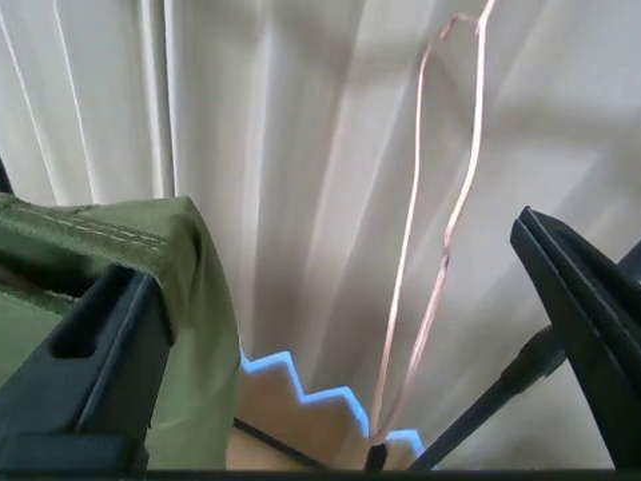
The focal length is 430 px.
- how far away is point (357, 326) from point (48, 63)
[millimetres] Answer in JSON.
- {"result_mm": 798}
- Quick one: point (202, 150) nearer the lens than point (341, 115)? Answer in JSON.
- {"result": false}
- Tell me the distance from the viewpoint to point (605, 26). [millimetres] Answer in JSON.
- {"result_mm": 464}
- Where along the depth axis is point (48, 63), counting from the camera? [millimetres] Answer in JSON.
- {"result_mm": 777}
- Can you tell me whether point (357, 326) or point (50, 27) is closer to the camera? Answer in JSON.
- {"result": "point (50, 27)"}
